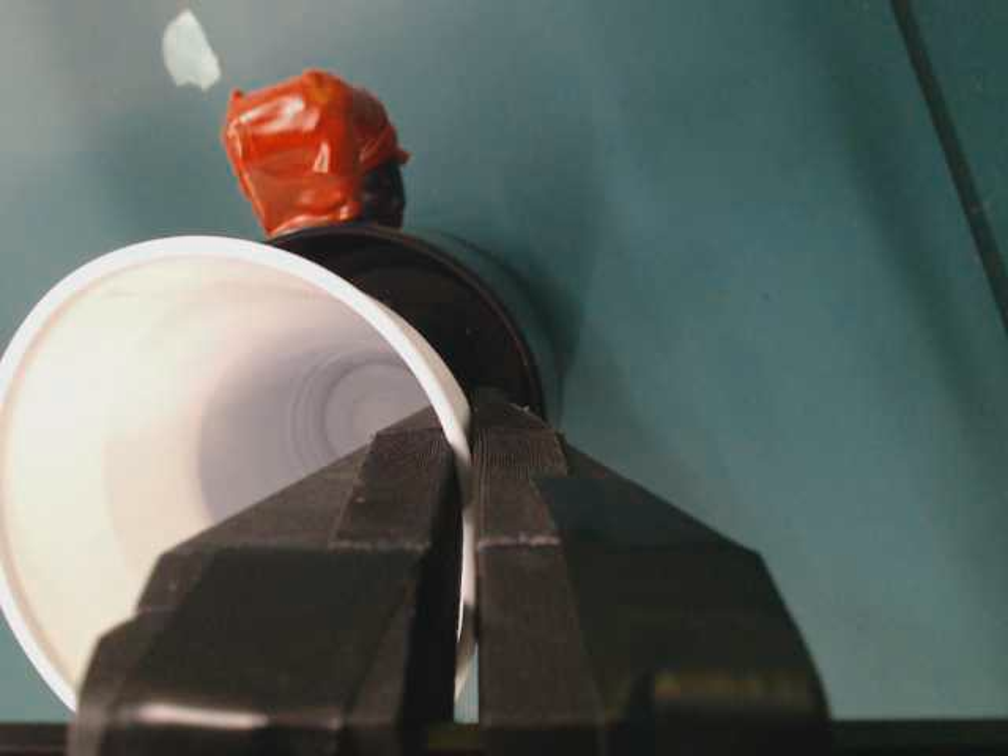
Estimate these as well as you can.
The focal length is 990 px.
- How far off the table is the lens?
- It's 9.1 inches up.
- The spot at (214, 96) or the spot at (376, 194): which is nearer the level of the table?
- It's the spot at (214, 96).
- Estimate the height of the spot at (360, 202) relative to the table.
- Its height is 2.5 inches.
